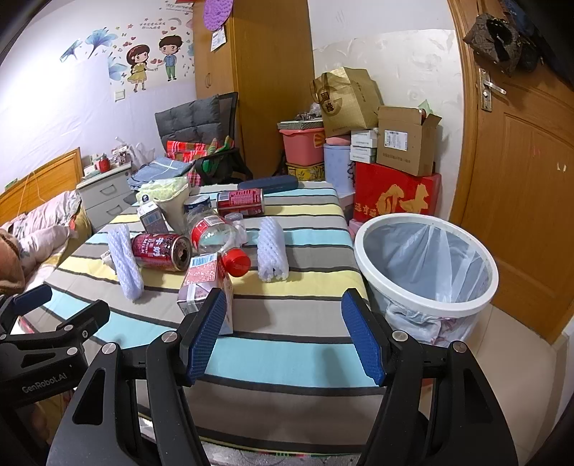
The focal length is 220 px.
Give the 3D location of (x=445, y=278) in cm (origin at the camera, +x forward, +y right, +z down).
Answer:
(33.0, 31.0, 7.7)

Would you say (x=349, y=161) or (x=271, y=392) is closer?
(x=271, y=392)

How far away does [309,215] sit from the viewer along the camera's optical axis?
392 millimetres

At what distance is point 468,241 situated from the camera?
0.279 meters

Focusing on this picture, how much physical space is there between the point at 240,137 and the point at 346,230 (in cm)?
92.7

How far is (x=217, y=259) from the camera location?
0.207 metres

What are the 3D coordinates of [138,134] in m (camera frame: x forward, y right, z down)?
(1.276, -1.080, -0.777)

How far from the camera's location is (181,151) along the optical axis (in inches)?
37.94

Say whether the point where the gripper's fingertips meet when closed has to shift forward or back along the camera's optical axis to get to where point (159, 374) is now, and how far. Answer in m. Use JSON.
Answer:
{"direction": "back", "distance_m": 0.076}

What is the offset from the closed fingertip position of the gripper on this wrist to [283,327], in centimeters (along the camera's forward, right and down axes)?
(6.5, 0.1, 4.7)

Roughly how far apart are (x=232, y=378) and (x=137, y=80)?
1.957 metres

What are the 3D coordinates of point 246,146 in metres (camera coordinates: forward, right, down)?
(1.100, -0.186, -0.486)

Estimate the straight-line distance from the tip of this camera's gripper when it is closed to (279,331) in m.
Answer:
0.079

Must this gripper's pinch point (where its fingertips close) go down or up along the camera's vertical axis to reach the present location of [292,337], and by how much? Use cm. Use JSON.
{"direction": "down", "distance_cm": 5.3}

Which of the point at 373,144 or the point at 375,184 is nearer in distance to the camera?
the point at 373,144

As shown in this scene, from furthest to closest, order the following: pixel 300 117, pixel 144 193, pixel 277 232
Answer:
pixel 300 117 > pixel 144 193 > pixel 277 232

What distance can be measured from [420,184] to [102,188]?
5.340ft

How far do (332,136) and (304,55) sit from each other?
2.049 ft

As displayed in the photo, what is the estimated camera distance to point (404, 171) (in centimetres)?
75.7

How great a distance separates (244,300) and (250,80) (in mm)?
1140

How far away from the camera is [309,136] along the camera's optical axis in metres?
1.044

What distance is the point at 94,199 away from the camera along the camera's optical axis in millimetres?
947

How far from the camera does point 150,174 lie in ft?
2.970

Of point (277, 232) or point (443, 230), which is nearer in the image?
point (277, 232)

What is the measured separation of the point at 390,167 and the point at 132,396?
991 millimetres

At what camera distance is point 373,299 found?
0.247 meters

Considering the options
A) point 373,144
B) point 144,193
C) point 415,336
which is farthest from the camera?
point 373,144
